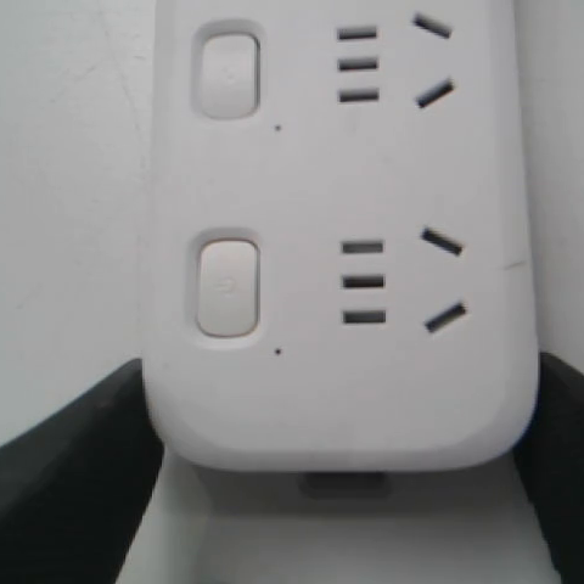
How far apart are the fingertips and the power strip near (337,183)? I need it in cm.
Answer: Distance is 5.0 cm.
